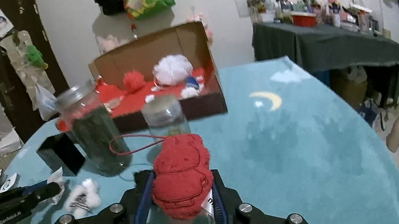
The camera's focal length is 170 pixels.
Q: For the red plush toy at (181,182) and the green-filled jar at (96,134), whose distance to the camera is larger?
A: The green-filled jar is the more distant one.
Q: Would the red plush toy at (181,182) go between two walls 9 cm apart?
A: yes
